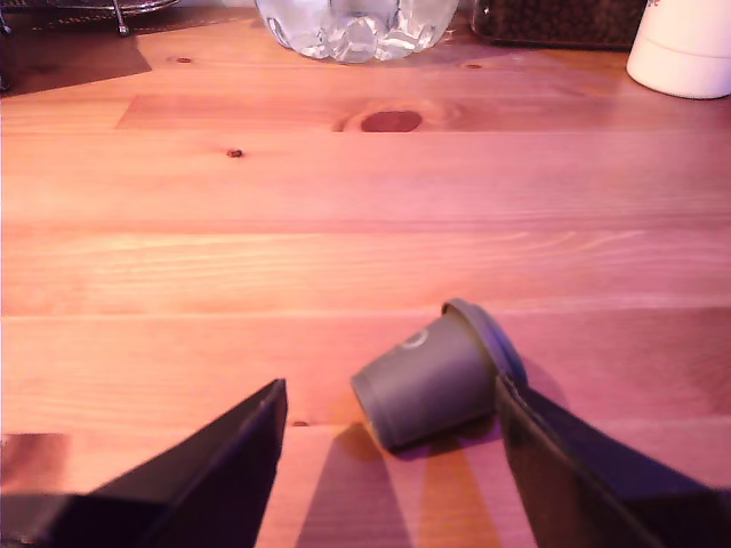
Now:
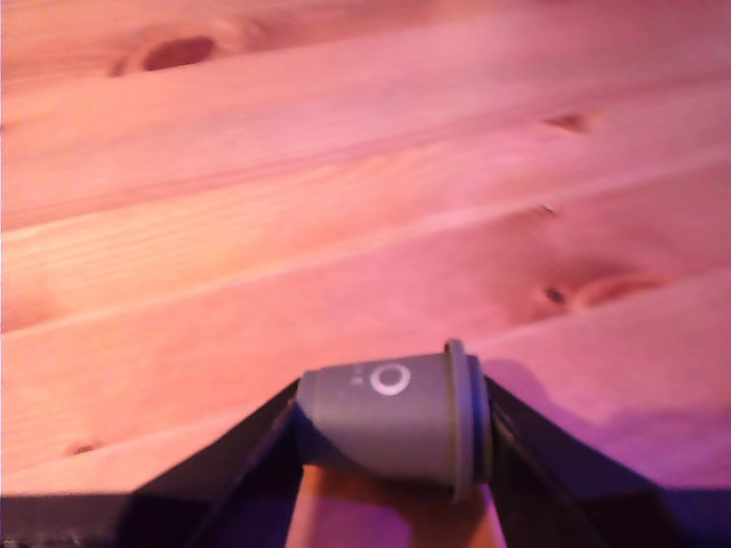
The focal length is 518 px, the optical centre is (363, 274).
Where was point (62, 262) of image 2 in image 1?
[290, 266]
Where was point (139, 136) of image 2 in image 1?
[357, 180]
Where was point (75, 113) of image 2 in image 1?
[305, 154]
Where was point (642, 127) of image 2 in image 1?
out of view
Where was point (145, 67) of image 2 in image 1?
[363, 129]
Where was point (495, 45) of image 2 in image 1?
[686, 157]
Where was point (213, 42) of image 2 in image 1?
[421, 118]
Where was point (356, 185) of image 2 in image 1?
[552, 253]
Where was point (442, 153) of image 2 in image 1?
[637, 241]
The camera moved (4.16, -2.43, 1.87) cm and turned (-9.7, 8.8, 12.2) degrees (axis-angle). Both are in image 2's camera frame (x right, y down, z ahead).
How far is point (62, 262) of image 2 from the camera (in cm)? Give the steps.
Match in image 1: (290, 266)
Lens distortion: small
With the camera's turn undone = (290, 266) rotated by (9.7, -8.8, -12.2) degrees = (195, 201)
Parallax in x = 195 - 62 = 133 px
Pixels from centre = 195 - 363 = -168 px
Depth = (focal length × move right - pixels from centre × move ahead) / parallax = (518 × 4.16 - (-168) × 1.87) / 133 = (2154.88 - (-314.16)) / 133 = 2469.04 / 133 = 18.6 cm
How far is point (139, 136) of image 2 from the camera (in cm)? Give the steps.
Match in image 1: (357, 180)
Lens distortion: small
With the camera's turn undone = (357, 180) rotated by (9.7, -8.8, -12.2) degrees = (244, 96)
Parallax in x = 244 - 139 = 105 px
Pixels from centre = 244 - 363 = -119 px
Depth = (focal length × move right - pixels from centre × move ahead) / parallax = (518 × 4.16 - (-119) × 1.87) / 105 = (2154.88 - (-222.53)) / 105 = 2377.41 / 105 = 22.6 cm
